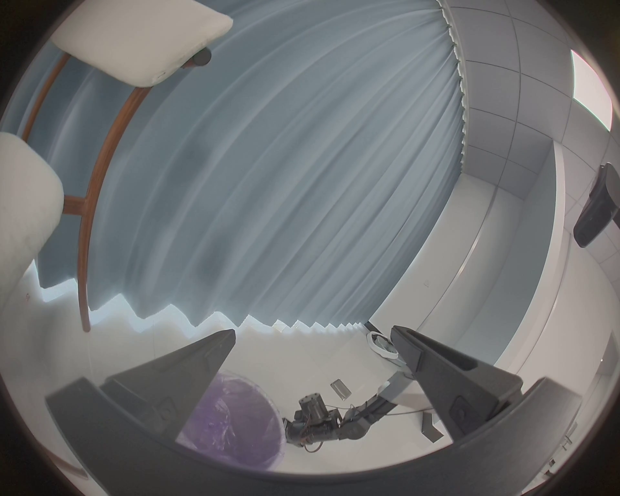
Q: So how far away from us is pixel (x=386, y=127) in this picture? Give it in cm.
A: 61 centimeters
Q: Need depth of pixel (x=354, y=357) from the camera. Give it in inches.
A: 44 inches
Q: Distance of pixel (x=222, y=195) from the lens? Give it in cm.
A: 45 centimeters
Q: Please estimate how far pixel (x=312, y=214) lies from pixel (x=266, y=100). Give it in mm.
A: 417 millimeters
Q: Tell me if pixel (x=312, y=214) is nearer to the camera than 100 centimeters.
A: yep
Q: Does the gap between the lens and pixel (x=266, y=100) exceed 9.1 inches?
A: yep
